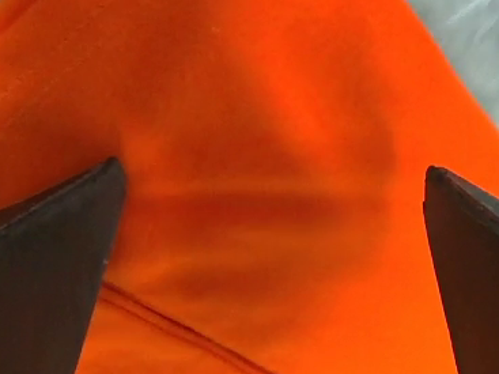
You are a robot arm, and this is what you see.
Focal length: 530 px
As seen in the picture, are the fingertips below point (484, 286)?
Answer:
no
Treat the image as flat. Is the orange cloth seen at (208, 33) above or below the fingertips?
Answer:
above
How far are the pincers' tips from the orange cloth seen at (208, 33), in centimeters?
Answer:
4.2 cm
